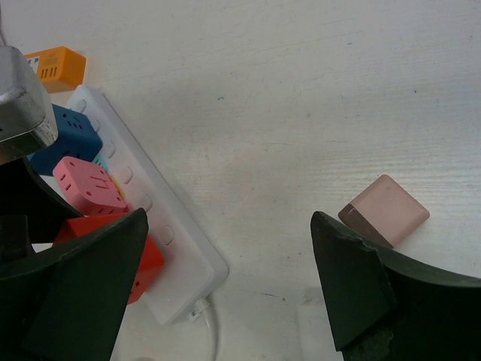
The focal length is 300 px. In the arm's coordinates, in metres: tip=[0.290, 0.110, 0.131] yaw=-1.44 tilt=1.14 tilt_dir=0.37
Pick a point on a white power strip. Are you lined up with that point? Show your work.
White power strip: at (194, 270)
Spot straight below the gripper: (296, 228)
Error right in the picture ~ -0.083 m
Error up in the picture ~ -0.036 m
Picture right, in the arm's axes = (cos(yaw), sin(yaw)) = (cos(-1.44), sin(-1.44)) = (0.130, -0.991)
Picture up, in the arm's axes = (-sin(yaw), cos(yaw)) = (0.991, 0.130)
Move = error right * picture right + error up * picture up = -0.083 * (0.130, -0.991) + (-0.036) * (0.991, 0.130) = (-0.046, 0.078) m
New position = tip + move = (0.290, 0.110) + (-0.046, 0.078) = (0.244, 0.188) m
Distance to move = sqrt((-0.046)**2 + 0.078**2) = 0.091 m
Lined up (within 0.02 m)? 0.091 >= 0.02, so no
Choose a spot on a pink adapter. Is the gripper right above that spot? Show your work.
Pink adapter: at (86, 184)
Spot straight below the gripper: (296, 228)
Error right in the picture ~ -0.173 m
Error up in the picture ~ 0.039 m
Picture right, in the arm's axes = (cos(yaw), sin(yaw)) = (cos(-1.44), sin(-1.44)) = (0.130, -0.991)
Picture up, in the arm's axes = (-sin(yaw), cos(yaw)) = (0.991, 0.130)
Move = error right * picture right + error up * picture up = -0.173 * (0.130, -0.991) + 0.039 * (0.991, 0.130) = (0.016, 0.177) m
New position = tip + move = (0.290, 0.110) + (0.016, 0.177) = (0.306, 0.287) m
Distance to move = sqrt(0.016**2 + 0.177**2) = 0.178 m
Lined up (within 0.02 m)? 0.178 >= 0.02, so no
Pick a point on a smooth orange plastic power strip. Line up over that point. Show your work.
Smooth orange plastic power strip: at (58, 67)
Spot straight below the gripper: (296, 228)
Error right in the picture ~ -0.310 m
Error up in the picture ~ 0.218 m
Picture right, in the arm's axes = (cos(yaw), sin(yaw)) = (cos(-1.44), sin(-1.44)) = (0.130, -0.991)
Picture up, in the arm's axes = (-sin(yaw), cos(yaw)) = (0.991, 0.130)
Move = error right * picture right + error up * picture up = -0.310 * (0.130, -0.991) + 0.218 * (0.991, 0.130) = (0.176, 0.336) m
New position = tip + move = (0.290, 0.110) + (0.176, 0.336) = (0.466, 0.446) m
Distance to move = sqrt(0.176**2 + 0.336**2) = 0.379 m
Lined up to begin with (within 0.02 m)? 0.379 >= 0.02, so no
